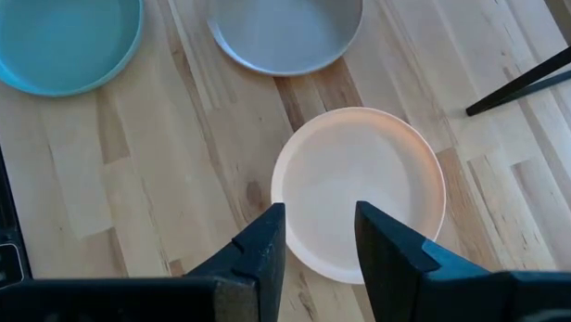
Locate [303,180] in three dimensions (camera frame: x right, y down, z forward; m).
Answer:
(0.021, 0.022, 0.337)

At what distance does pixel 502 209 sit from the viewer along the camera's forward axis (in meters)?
0.332

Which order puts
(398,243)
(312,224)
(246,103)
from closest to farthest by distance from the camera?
(398,243)
(312,224)
(246,103)

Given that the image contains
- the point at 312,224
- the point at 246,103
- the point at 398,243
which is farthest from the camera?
the point at 246,103

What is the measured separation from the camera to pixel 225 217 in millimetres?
332

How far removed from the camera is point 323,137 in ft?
1.126

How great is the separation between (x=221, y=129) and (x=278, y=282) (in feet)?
0.929

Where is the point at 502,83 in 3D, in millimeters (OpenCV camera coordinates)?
(264, -93, 355)

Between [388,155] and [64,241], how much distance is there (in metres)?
0.371

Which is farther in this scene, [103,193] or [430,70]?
[430,70]

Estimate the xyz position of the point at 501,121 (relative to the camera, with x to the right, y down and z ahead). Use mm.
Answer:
(256, -47, 348)

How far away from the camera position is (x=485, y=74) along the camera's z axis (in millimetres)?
357

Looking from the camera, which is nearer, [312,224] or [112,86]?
[312,224]

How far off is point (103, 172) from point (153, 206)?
2.74 inches

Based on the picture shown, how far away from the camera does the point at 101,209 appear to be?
13.13 inches

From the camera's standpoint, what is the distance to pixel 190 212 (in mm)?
333

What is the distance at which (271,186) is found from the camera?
33.6cm

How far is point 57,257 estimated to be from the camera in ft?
1.068

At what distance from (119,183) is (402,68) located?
355 millimetres

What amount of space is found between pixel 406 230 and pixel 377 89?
0.303 metres

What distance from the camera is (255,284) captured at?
0.178ft

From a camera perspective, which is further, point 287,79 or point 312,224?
point 287,79

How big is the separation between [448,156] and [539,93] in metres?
0.142
